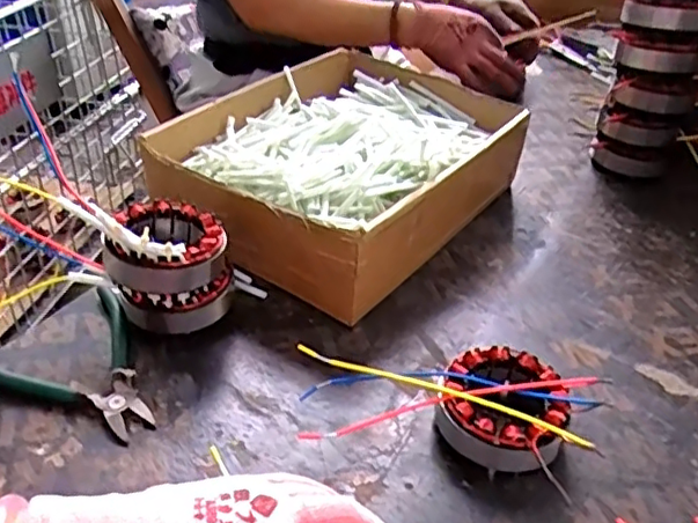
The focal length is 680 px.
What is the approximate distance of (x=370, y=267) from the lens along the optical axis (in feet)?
1.73

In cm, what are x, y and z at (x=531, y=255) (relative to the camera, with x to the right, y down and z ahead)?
(17.2, -0.6, 63.6)

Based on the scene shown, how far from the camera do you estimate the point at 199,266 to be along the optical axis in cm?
47.6

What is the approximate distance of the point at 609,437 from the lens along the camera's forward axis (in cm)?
46.8

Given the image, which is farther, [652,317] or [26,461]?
[652,317]

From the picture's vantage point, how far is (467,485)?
0.43 metres

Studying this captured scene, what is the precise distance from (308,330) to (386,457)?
0.423ft

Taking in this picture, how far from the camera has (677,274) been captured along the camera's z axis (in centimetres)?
63.1

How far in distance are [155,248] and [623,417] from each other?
13.73 inches

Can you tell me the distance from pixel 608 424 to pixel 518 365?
7.7cm

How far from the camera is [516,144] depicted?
27.13 inches

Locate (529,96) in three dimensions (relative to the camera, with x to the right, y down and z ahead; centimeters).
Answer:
(25.2, -23.0, 94.6)

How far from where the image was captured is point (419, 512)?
1.365 feet

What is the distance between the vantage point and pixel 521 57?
36.93 inches

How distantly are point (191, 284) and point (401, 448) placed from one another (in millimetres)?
185

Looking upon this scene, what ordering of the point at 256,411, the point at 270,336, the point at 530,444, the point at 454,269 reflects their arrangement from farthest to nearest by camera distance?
the point at 454,269 → the point at 270,336 → the point at 256,411 → the point at 530,444

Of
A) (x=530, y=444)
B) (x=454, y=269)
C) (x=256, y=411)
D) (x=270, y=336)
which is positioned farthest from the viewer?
(x=454, y=269)

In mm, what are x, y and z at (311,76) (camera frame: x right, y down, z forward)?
(-41, -202, 742)

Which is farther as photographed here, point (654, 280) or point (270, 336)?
point (654, 280)

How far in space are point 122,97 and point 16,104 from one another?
1.118 feet

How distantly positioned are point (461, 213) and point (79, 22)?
0.87 metres

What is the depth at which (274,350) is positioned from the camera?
51.7cm

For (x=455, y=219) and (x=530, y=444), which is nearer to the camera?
(x=530, y=444)
